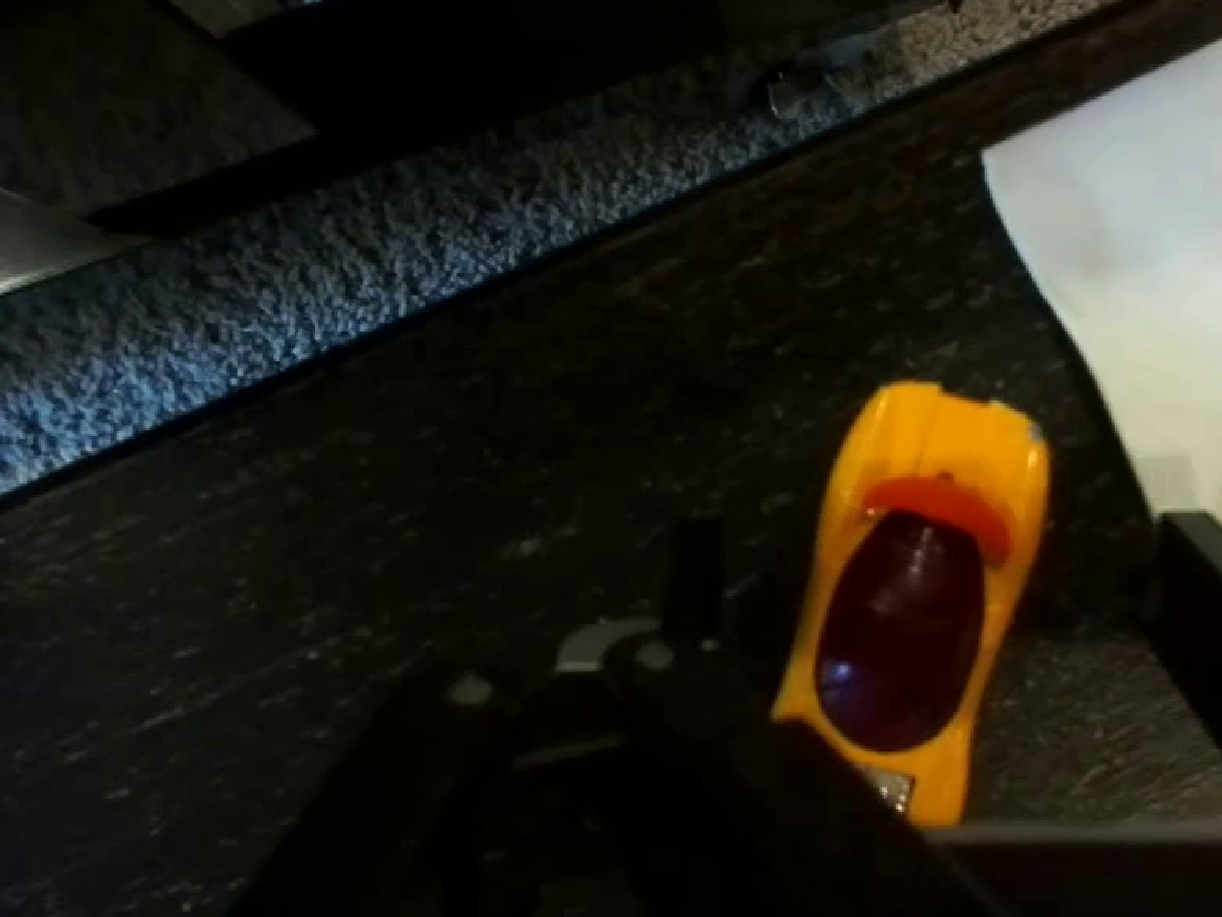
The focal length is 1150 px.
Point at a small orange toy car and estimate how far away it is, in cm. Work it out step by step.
Pixel: (932, 516)
Edge pixels: (813, 572), (1006, 627)
Span in pixels = √((1006 − 813)² + (627 − 572)²) = 201 px
Real span ≈ 2.8 cm
Distance = focal length × real span / span in pixels = 1150 × 2.8 / 201 = 16.0 cm
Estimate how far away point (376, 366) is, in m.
0.177
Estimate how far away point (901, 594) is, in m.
0.154
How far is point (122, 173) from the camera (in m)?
0.405
